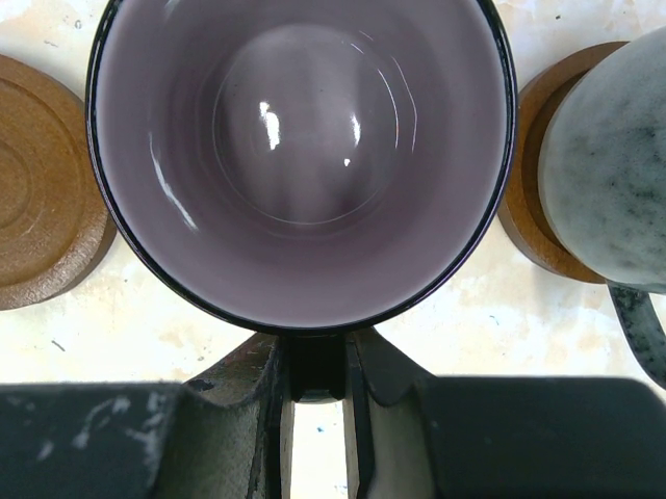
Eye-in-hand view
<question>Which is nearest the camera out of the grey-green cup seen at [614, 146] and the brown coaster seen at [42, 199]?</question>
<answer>grey-green cup</answer>
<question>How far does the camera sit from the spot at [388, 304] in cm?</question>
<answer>9.1</answer>
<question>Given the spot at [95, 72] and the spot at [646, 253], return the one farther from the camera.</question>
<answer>spot at [646, 253]</answer>
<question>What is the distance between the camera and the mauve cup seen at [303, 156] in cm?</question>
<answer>12.2</answer>
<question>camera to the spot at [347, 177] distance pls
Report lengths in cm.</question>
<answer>12.3</answer>
